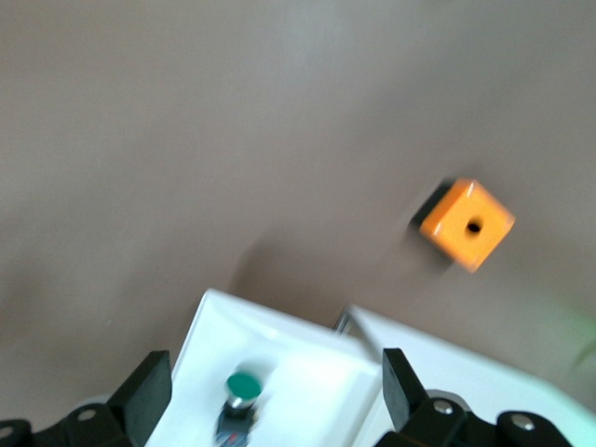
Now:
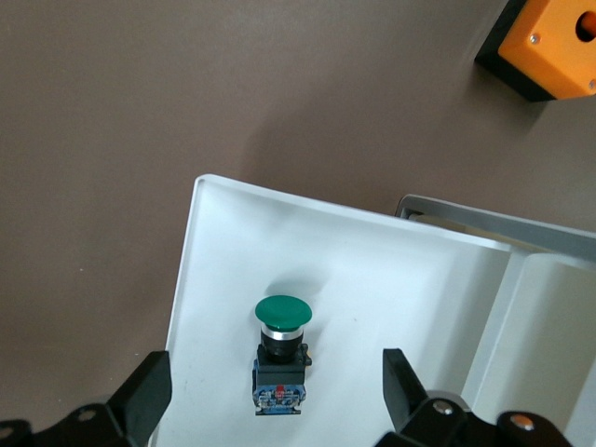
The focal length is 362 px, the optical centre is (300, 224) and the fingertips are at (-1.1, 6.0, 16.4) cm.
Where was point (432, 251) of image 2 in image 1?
[349, 363]
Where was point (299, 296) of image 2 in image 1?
[255, 377]
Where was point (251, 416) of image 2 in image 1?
out of view
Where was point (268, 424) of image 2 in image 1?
out of view
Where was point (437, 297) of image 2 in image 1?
[347, 393]
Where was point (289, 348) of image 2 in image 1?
[243, 411]
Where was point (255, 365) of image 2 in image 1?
[220, 416]
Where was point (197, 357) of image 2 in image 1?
[182, 405]
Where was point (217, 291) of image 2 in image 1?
[204, 363]
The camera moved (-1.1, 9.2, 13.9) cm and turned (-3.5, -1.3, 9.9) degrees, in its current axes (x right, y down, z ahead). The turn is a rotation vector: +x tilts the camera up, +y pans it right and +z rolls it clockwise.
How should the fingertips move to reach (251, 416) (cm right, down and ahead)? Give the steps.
In image 1: out of view, so can't triangulate
Depth ~ 27.9 cm
Right of the camera = (x - centre x) * depth / focal length = (251 - 300) * 27.9 / 362 = -3.8 cm
Down from the camera = (y - centre y) * depth / focal length = (416 - 224) * 27.9 / 362 = 14.8 cm
Offset = (right, down, depth) - fingertips = (-3.8, 14.8, 27.9) - (-1.1, 6.0, 16.4) = (-2.7, 8.8, 11.5) cm
Would the fingertips close on that exact spot? no
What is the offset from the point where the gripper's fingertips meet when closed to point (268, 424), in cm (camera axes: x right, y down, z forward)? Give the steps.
In image 1: out of view, so can't triangulate
Depth ~ 28.3 cm
Right of the camera ~ -2.5 cm
Down from the camera ~ 15.8 cm
Offset = (right, down, depth) - fingertips = (-2.5, 15.8, 28.3) - (-1.1, 6.0, 16.4) = (-1.4, 9.8, 11.9) cm
Would the fingertips close on that exact spot? no
